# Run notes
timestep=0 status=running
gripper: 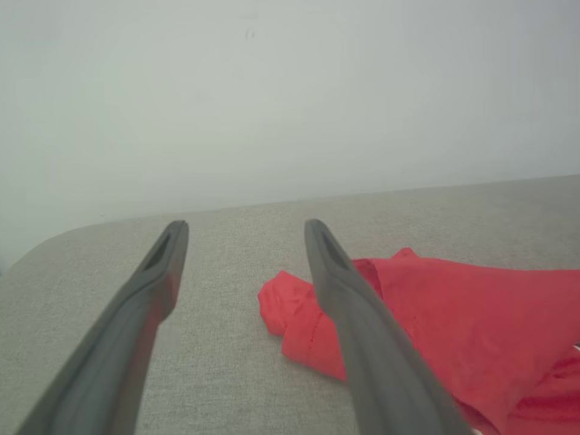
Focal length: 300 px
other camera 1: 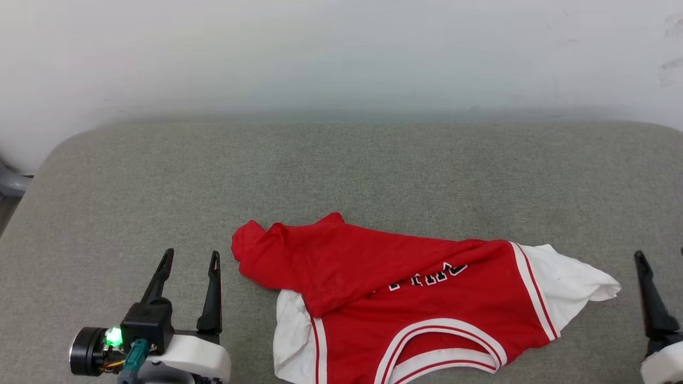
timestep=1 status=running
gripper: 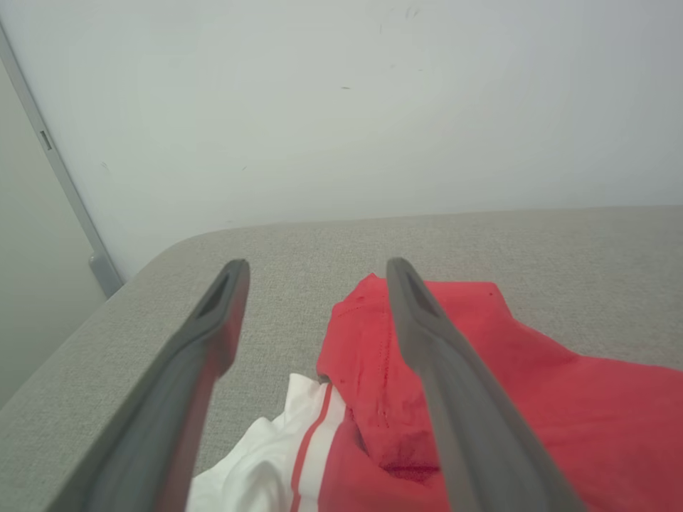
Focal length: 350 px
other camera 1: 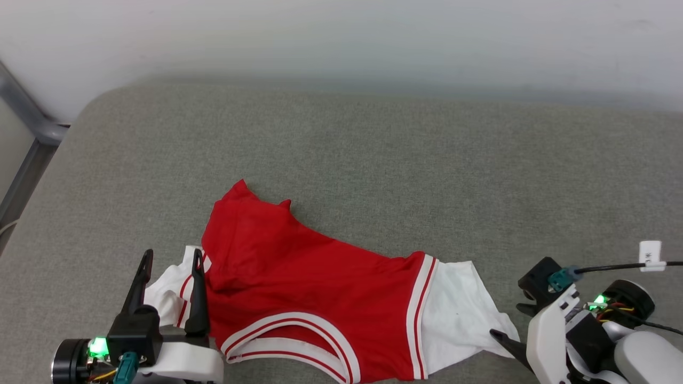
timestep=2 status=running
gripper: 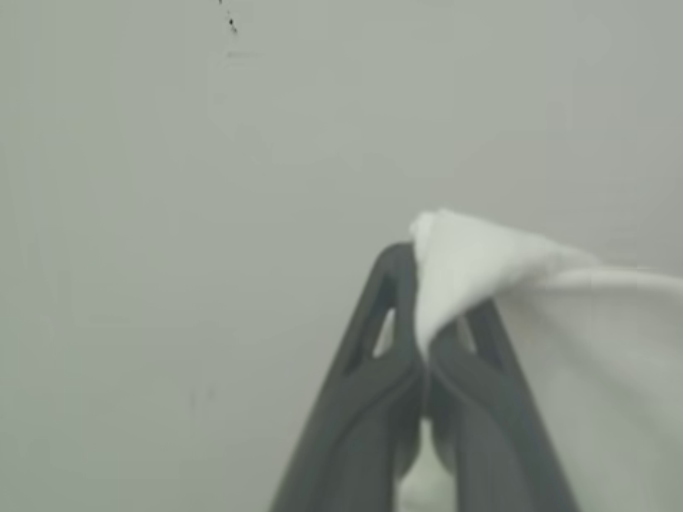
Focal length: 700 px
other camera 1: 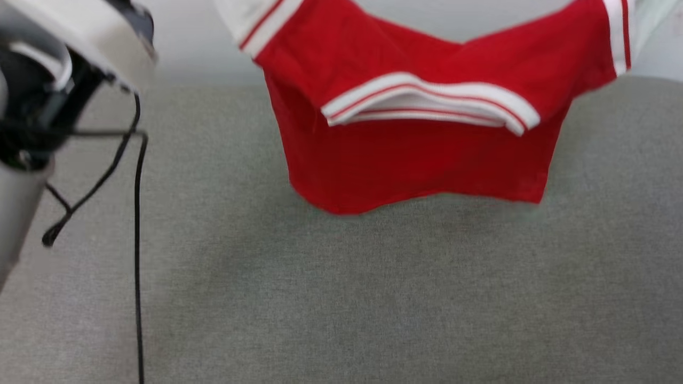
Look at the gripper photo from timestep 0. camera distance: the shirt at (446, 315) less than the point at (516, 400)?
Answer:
No
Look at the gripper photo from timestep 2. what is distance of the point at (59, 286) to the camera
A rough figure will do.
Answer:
Approximately 488 millimetres.
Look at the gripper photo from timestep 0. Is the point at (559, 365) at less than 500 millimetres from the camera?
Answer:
Yes
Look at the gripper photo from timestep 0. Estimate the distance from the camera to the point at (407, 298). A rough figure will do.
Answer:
Its depth is about 235 millimetres.
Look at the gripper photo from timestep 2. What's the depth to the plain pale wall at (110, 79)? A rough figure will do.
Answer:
It's about 465 millimetres away.
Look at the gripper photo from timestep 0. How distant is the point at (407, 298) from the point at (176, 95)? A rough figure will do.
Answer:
About 519 millimetres apart.
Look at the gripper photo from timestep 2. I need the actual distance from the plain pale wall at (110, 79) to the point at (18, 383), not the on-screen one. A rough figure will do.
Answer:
I get 208 millimetres.
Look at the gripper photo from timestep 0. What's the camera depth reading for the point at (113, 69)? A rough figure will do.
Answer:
Looks like 499 millimetres.
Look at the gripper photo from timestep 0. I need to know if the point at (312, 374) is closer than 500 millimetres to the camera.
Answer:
Yes
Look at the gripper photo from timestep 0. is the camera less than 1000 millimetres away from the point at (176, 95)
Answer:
Yes
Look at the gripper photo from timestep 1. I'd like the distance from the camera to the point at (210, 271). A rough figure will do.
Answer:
Looks like 419 millimetres.
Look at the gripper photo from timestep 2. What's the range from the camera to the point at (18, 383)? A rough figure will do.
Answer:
Approximately 496 millimetres.
